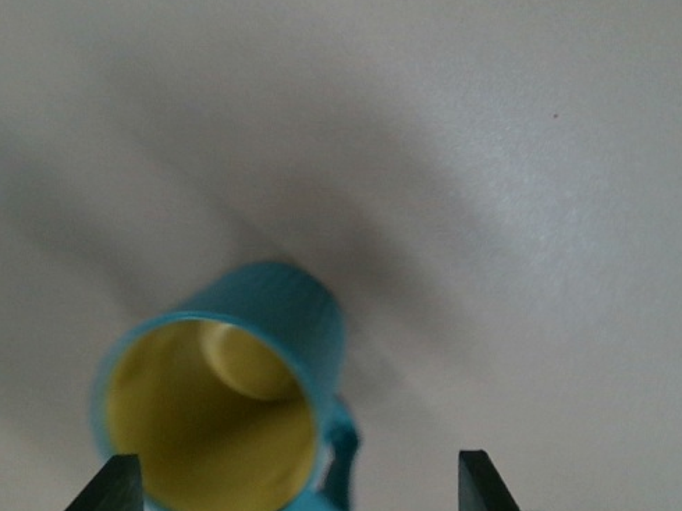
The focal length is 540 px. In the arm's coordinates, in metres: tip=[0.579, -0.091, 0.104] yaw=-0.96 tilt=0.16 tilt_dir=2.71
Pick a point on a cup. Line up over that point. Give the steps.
Cup: pixel (216, 389)
Where the gripper would land: (317, 411)
Gap right in the picture ≈ -0.062 m
Gap up in the picture ≈ -0.022 m, ignoring height (the point only appears above the landing spot because of the viewpoint)
Picture right, in the arm's axes = (cos(yaw), sin(yaw)) = (cos(-0.96), sin(-0.96)) = (0.574, -0.819)
Picture up, in the arm's axes = (-sin(yaw), cos(yaw)) = (0.819, 0.574)
Move = gap right * picture right + gap up * picture up = -0.062 * (0.574, -0.819) + (-0.022) * (0.819, 0.574) = (-0.054, 0.038) m
Target = tip + move = (0.579, -0.091) + (-0.054, 0.038) = (0.525, -0.053) m
Length of the move = sqrt((-0.054)^2 + 0.038^2) = 0.066 m
Already lined up (within 0.02 m)? 0.066 >= 0.02, so no
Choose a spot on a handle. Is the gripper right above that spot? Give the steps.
Handle: pixel (322, 510)
Where the gripper would land: (317, 411)
Gap right in the picture ≈ -0.001 m
Gap up in the picture ≈ -0.053 m
Picture right, in the arm's axes = (cos(yaw), sin(yaw)) = (cos(-0.96), sin(-0.96)) = (0.574, -0.819)
Picture up, in the arm's axes = (-sin(yaw), cos(yaw)) = (0.819, 0.574)
Move = gap right * picture right + gap up * picture up = -0.001 * (0.574, -0.819) + (-0.053) * (0.819, 0.574) = (-0.044, -0.030) m
Target = tip + move = (0.579, -0.091) + (-0.044, -0.030) = (0.535, -0.121) m
Length of the move = sqrt((-0.044)^2 + (-0.030)^2) = 0.053 m
Lined up (within 0.02 m)? 0.053 >= 0.02, so no
